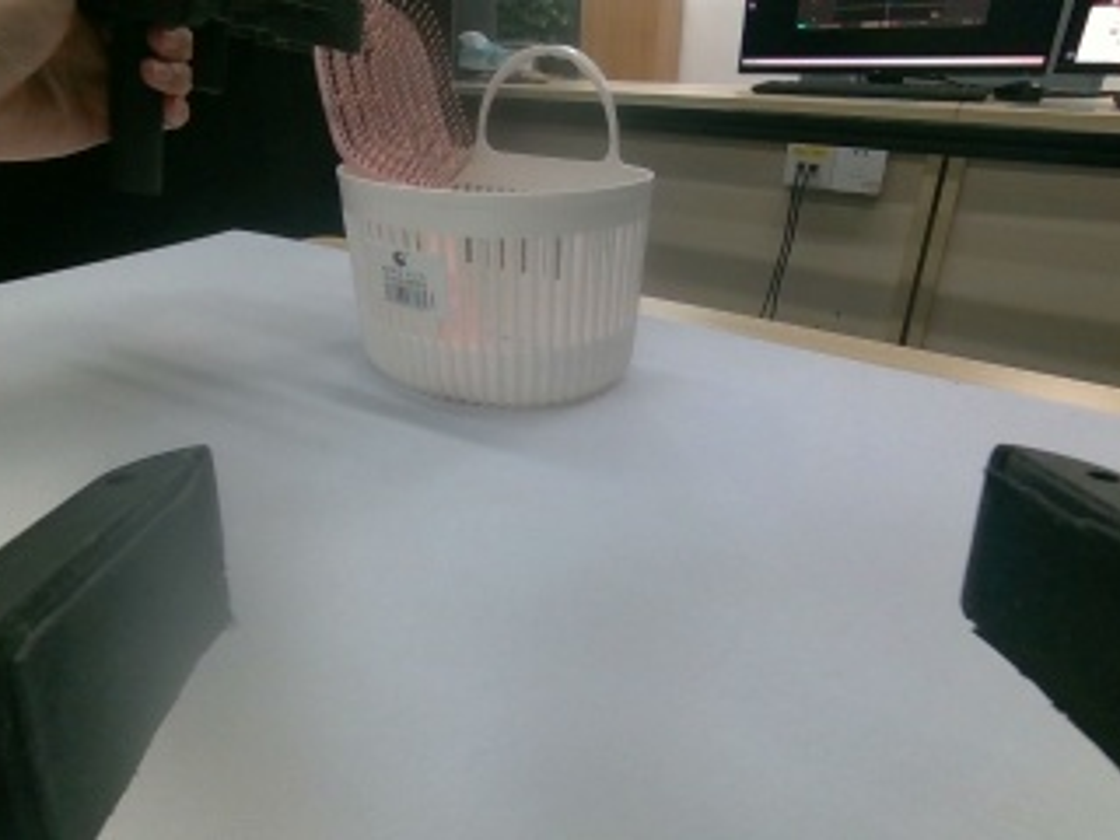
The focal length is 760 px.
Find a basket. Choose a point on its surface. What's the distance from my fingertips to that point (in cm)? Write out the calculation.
Where the fingertips would meet: pixel (583, 463), depth ≈ 11.2 cm
Basket: pixel (495, 260), depth ≈ 32.2 cm
Forward = object depth − fingertip depth = 32.2 − 11.2 = 21.0 cm
Right of the fingertips ≈ -2.1 cm
Down from the fingertips ≈ -7.3 cm
Straight-line distance = √(forward² + right² + down²) = √(21.0² + (-2.1)² + (-7.3)²) = 22.3 cm
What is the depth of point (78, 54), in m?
0.360
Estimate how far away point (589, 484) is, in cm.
30.1
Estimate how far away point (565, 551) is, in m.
0.262
